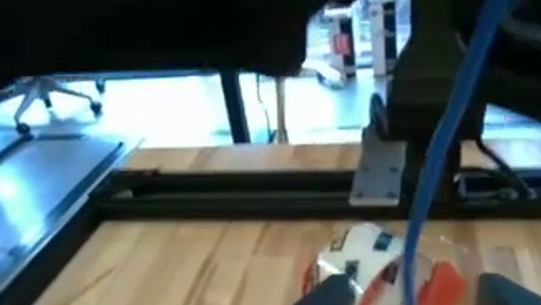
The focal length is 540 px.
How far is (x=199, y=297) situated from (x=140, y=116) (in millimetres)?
2781

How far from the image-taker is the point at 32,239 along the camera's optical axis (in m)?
2.20

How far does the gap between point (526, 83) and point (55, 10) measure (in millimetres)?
70

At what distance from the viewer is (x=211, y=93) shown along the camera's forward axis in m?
3.32

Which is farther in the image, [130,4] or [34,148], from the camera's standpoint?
[34,148]

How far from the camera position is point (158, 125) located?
9.841 feet

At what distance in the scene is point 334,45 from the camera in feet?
10.59

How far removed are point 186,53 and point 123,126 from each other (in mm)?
3053

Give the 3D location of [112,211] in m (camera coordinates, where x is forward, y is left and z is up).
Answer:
(0.612, 0.170, -0.066)

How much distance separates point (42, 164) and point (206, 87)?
1.05 metres

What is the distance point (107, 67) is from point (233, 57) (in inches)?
0.84

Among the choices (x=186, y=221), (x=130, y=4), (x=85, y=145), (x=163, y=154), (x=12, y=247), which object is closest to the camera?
(x=130, y=4)

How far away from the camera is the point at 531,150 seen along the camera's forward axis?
0.59 meters

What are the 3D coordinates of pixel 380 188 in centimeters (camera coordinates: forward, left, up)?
(54.2, -11.4, -3.6)

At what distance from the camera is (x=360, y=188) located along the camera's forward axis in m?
0.55

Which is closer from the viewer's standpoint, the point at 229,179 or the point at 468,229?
the point at 468,229

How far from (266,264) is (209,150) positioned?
10.06 inches

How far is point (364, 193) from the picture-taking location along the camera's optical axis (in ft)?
1.78

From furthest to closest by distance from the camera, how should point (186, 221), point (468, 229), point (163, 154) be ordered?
point (163, 154)
point (186, 221)
point (468, 229)

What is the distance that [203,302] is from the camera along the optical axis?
469 millimetres

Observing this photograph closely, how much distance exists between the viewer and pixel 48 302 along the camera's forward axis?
1.656 ft

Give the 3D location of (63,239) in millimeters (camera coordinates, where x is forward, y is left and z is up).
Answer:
(570, 206, -90)

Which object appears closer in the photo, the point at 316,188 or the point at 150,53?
the point at 150,53
